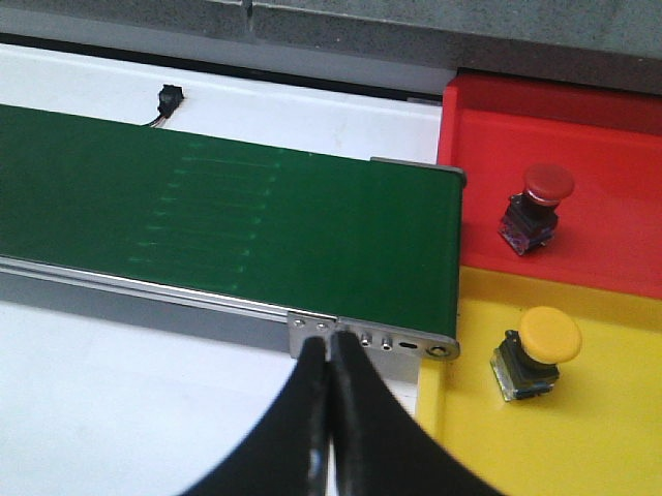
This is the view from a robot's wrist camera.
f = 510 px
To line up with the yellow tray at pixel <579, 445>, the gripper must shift right.
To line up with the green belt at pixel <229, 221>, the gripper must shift left.
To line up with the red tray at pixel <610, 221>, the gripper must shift right.
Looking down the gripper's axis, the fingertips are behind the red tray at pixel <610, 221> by thirty-five centimetres.
